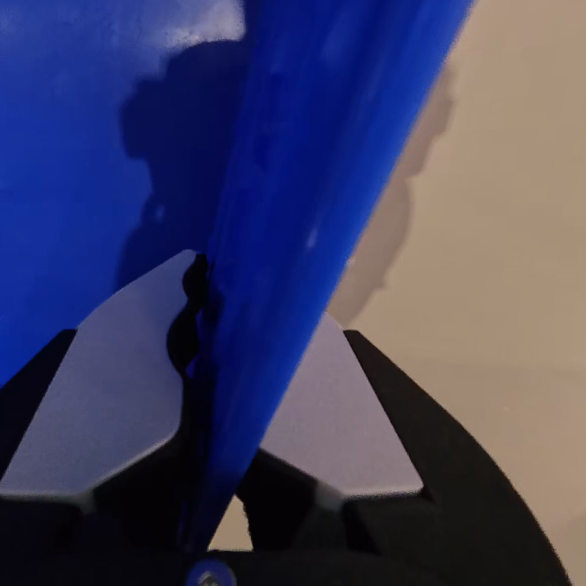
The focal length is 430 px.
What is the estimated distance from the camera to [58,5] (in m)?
0.109

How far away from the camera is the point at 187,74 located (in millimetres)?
121

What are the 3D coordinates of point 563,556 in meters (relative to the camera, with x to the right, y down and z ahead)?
(0.195, 0.199, 0.375)

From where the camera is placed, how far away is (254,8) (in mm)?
113

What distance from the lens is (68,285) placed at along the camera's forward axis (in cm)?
16.9

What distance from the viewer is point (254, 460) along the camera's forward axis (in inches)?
2.81

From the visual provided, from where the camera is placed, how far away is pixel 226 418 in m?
0.069

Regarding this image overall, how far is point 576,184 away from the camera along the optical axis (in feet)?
0.491

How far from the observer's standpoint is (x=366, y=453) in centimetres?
7.4

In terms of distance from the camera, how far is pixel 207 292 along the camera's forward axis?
11.8 centimetres
